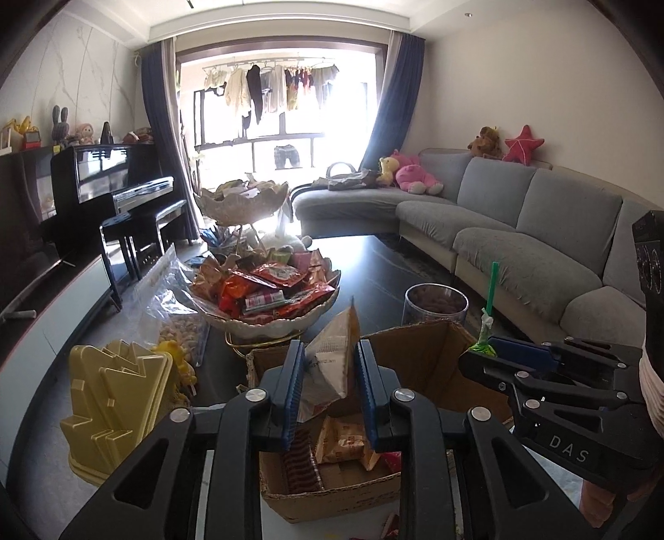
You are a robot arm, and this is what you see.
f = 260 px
The depth at the spot at (259, 313) is 400 millimeters.
The depth of the spot at (447, 115) is 2002 millimeters.
The image puts the spot at (249, 247) at a depth of 621 millimeters.
Relative to the camera, the spot at (125, 156) sits at a depth of 1410 millimeters.
From where the picture was taken, the spot at (347, 467) is about 240 millimeters away.
Measured in 3D, the distance from the spot at (332, 231) to the spot at (249, 247) is 1280 millimeters.
From where the picture was taken, the spot at (332, 231) is about 1848 millimeters away.
Measured point to point, the spot at (125, 156) and the spot at (347, 467) are 2411 millimeters apart.
